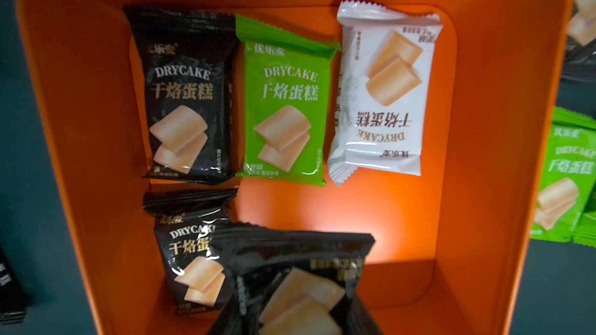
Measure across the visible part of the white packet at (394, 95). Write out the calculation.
Real span ≈ 4.5 cm
Opposite edges: (339, 92), (426, 98)
Apparent span = √((426 - 339)² + (98 - 92)²) = 87 px
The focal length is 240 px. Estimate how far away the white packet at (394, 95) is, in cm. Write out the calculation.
Distance from the camera = focal length × real span / apparent span = 240 × 4.5 / 87 = 12.4 cm
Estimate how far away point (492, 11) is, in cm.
10.0
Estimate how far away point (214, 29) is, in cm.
11.7
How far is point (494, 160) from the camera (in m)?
0.106
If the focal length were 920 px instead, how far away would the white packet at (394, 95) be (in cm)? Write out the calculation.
Distance from the camera = focal length × real span / apparent span = 920 × 4.5 / 87 = 47.6 cm
